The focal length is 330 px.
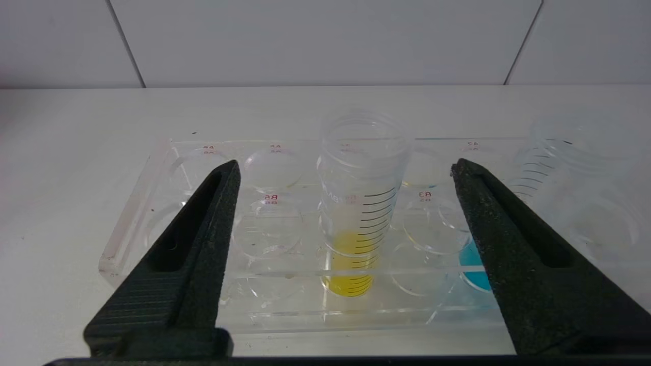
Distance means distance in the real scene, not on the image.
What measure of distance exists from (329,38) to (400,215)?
0.637 feet

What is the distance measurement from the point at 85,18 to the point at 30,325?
26.8cm

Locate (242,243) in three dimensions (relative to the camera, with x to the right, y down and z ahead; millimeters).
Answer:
(-54, 43, 223)

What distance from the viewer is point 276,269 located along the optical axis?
0.209m

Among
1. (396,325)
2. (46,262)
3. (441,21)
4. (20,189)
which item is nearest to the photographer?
(396,325)

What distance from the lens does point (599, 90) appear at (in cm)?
37.2

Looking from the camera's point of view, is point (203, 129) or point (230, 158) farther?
point (203, 129)

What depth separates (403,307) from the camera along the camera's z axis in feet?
0.643

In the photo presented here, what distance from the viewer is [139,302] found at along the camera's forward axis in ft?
0.215

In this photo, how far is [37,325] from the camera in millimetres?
187

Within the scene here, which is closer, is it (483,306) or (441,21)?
(483,306)

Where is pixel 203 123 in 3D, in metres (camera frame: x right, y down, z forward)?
(-0.115, -0.055, 0.316)

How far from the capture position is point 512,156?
0.292 m

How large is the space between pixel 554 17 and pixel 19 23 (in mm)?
514

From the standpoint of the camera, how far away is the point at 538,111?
33.9 centimetres

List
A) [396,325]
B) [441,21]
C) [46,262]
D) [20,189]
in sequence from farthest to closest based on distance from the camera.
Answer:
1. [441,21]
2. [20,189]
3. [46,262]
4. [396,325]

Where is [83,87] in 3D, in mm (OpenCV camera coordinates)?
(-263, -102, 357)

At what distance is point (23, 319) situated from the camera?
189 mm

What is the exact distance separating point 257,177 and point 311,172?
0.044m

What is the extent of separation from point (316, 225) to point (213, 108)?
0.180m

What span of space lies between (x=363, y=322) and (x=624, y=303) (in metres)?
0.143

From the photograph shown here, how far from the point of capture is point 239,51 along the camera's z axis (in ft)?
1.094

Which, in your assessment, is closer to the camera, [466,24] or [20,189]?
[20,189]
